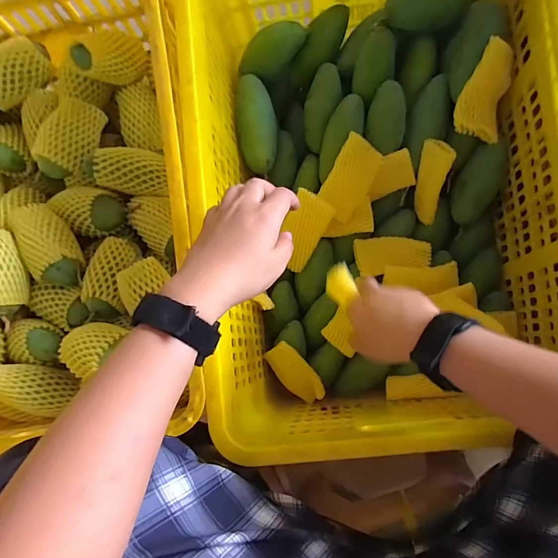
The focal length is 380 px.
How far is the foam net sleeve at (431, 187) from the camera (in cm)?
54.4
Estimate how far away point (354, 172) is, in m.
0.54
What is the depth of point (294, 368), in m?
0.59
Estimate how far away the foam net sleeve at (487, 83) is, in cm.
47.0
